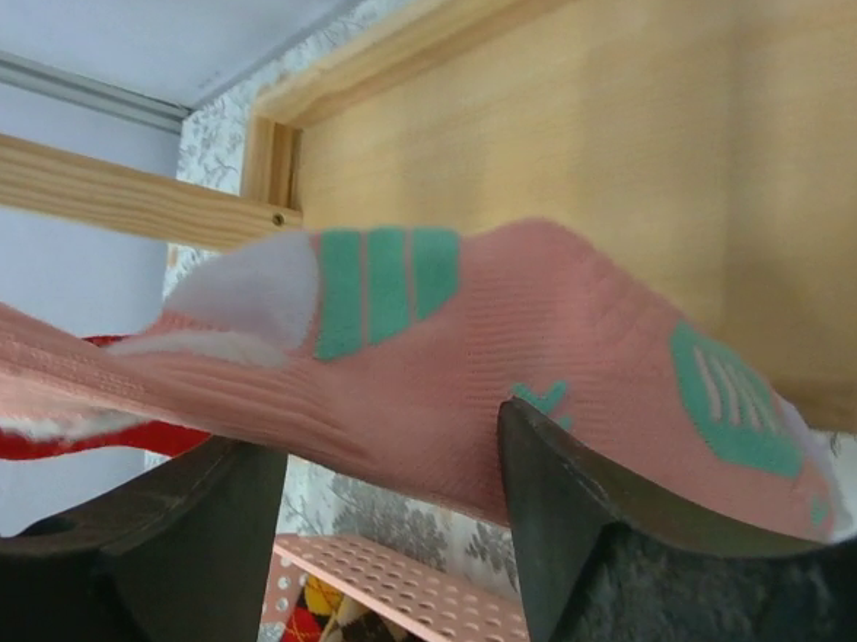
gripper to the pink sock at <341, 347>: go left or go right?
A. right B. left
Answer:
B
